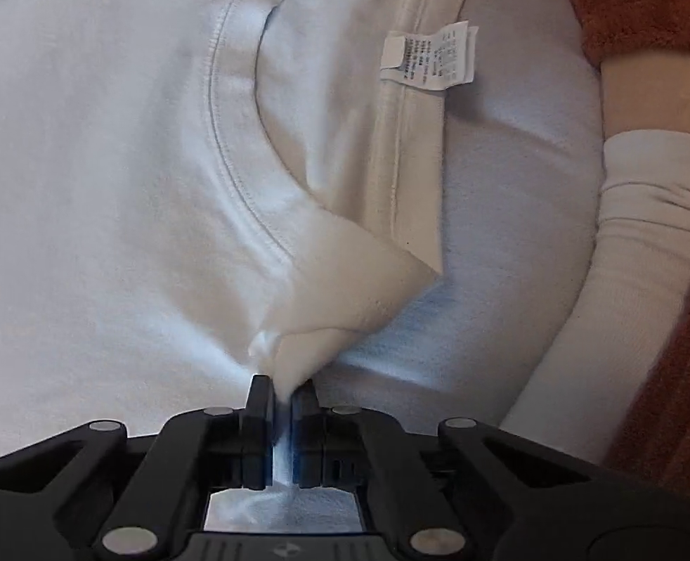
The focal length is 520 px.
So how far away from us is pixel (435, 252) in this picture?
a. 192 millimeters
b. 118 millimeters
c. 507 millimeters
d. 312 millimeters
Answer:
a
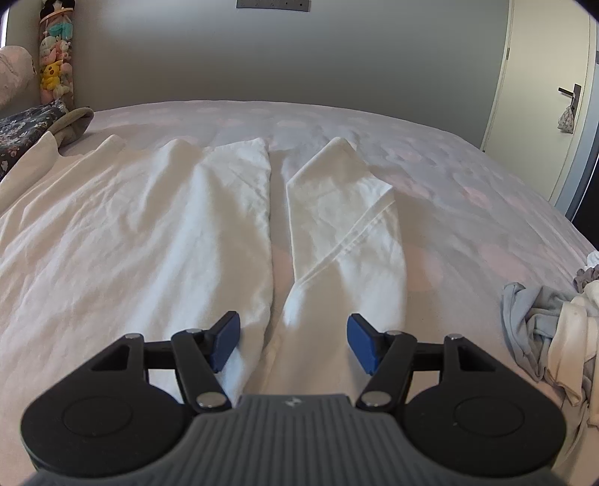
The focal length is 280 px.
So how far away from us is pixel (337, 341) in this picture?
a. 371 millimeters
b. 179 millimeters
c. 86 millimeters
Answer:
b
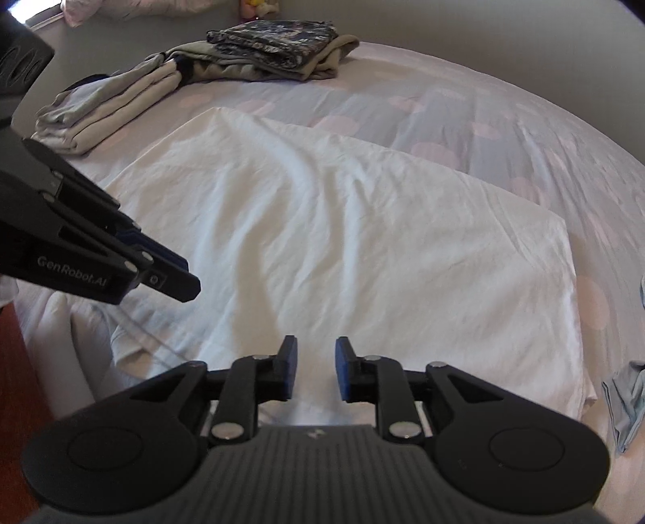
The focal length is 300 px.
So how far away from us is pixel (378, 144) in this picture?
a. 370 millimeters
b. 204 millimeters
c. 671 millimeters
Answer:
a
